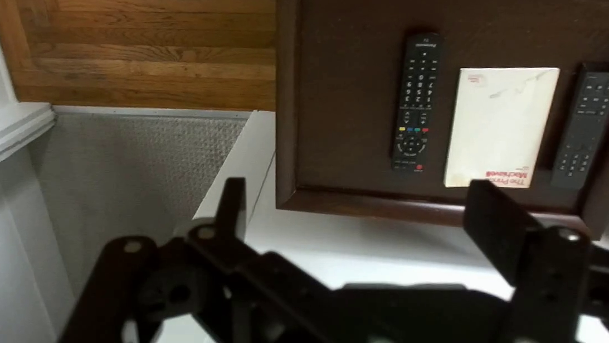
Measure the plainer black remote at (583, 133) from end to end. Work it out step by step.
Physical size ≈ 17.7 cm
Edges: (568, 187), (604, 63)
Size in pixels = √((604 - 568)² + (187 - 63)²) = 129 px
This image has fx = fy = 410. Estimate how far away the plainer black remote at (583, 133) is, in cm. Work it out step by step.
Distance = focal length × physical size / size in pixels = 410 × 17.7 / 129 = 56.3 cm
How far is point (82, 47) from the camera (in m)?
1.442
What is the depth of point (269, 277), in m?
0.090
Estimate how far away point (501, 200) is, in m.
0.138
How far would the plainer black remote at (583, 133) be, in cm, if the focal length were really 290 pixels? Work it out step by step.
Distance = focal length × physical size / size in pixels = 290 × 17.7 / 129 = 39.8 cm
